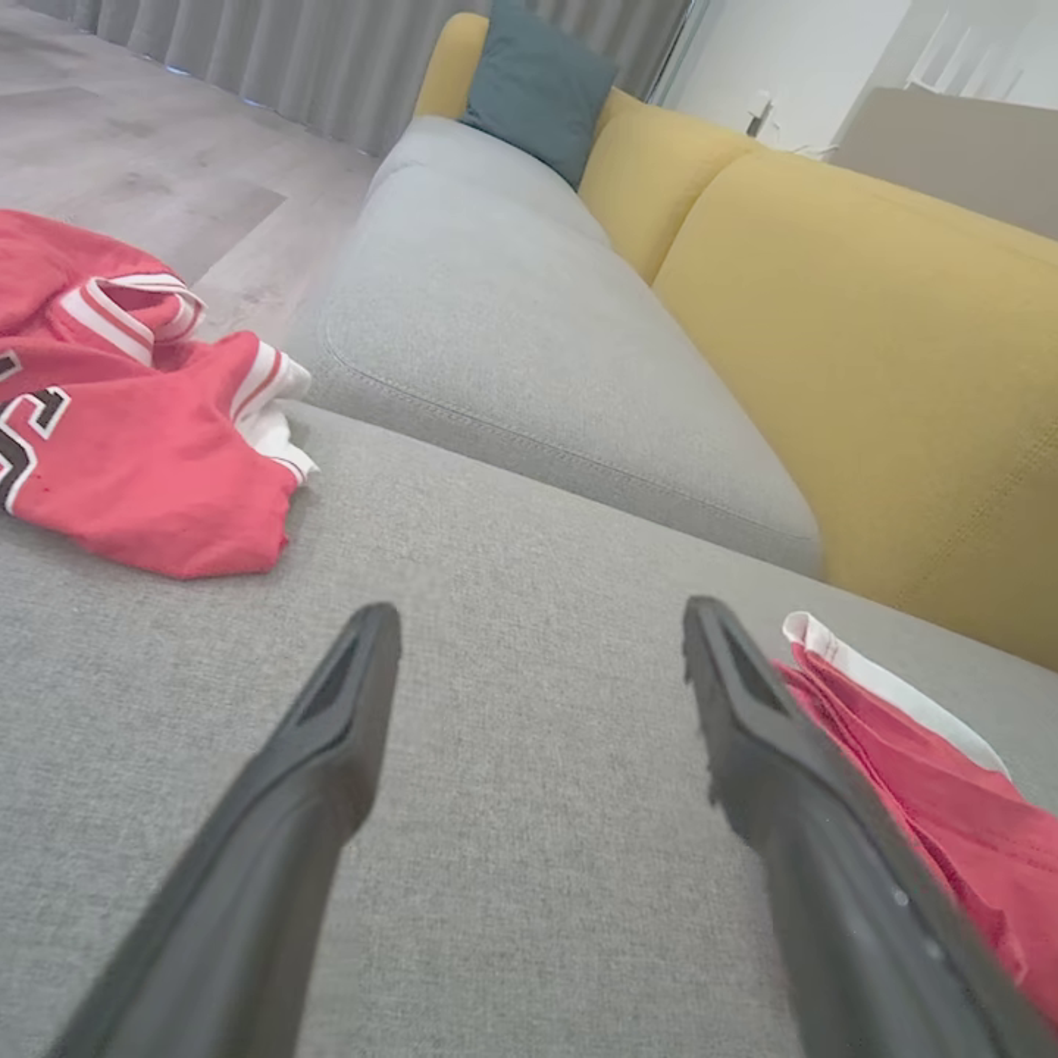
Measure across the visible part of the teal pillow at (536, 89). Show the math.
Actual size ≈ 44.0 cm
Edge pixels: (481, 56), (595, 124)
Apparent size = √((595 − 481)² + (124 − 56)²) = 133 px
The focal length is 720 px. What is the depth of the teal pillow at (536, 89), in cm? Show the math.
Depth = focal length × actual size / apparent size = 720 × 44.0 / 133 = 238.2 cm
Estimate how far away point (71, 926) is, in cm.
16.2
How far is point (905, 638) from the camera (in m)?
0.495
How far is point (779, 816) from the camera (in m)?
0.076
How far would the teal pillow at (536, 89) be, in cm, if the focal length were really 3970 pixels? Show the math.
Depth = focal length × actual size / apparent size = 3970 × 44.0 / 133 = 1313.4 cm
